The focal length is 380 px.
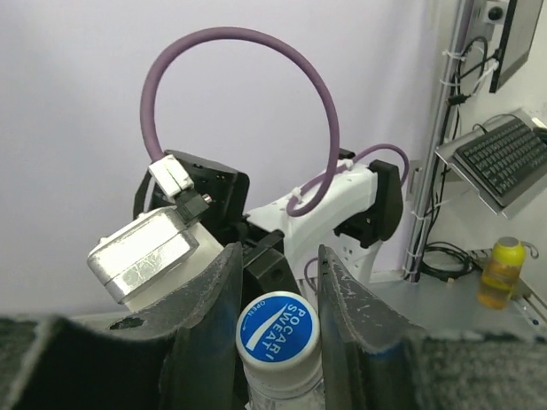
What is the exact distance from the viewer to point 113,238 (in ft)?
0.547

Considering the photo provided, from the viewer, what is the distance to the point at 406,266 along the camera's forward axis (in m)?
0.954

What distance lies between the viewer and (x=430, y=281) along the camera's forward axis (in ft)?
3.128

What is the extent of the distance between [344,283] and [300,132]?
69.8 centimetres

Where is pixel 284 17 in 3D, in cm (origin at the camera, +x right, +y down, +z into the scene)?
(2.0, -33.1, 67.5)

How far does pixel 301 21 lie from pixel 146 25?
265mm

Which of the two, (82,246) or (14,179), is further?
(82,246)

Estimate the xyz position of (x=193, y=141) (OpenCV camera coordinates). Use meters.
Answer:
(-0.155, -0.125, 0.764)

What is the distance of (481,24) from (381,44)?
177 mm

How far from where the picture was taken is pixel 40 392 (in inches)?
1.47

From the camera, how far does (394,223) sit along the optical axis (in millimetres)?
532

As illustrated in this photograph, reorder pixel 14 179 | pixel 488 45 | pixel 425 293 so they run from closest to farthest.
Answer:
pixel 488 45 → pixel 14 179 → pixel 425 293

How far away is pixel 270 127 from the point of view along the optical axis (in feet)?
2.511

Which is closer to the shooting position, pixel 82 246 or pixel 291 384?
pixel 291 384

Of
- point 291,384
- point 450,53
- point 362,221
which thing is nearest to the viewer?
point 291,384

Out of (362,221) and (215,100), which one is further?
(215,100)

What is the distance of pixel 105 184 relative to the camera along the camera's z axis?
2.587ft

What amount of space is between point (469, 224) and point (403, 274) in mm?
360

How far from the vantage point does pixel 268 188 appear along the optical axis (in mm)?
831

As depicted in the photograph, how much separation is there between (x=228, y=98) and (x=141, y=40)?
0.567 ft

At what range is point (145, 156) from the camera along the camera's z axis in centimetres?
76.8

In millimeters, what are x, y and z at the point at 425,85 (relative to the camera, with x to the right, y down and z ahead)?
(312, -245, 765)

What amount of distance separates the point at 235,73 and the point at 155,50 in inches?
5.53
